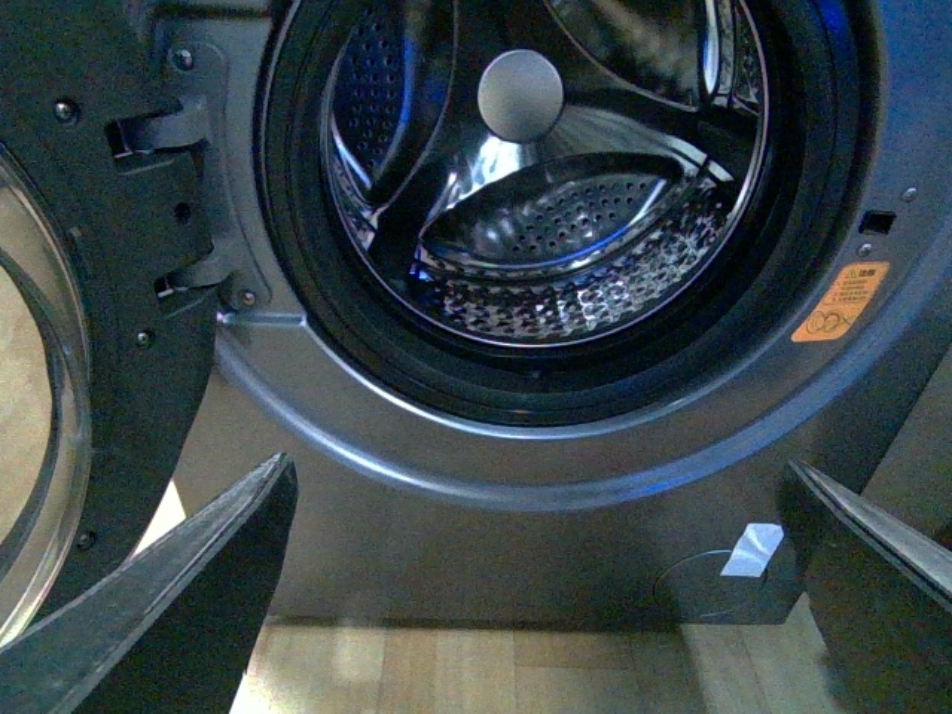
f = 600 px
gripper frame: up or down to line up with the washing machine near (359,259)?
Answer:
Down.
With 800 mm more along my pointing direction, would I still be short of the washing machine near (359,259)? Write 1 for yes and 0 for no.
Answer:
0
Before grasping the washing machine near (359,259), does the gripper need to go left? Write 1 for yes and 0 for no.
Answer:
1
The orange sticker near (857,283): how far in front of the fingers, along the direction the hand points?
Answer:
11.5 in forward.
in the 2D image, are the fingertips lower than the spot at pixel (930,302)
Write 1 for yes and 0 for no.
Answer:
1.
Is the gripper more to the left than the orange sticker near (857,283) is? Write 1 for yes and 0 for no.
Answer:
1
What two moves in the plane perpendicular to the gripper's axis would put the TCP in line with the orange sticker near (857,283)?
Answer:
9.8 in right / 3.3 in down.
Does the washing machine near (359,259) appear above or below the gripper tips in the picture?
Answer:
Above.
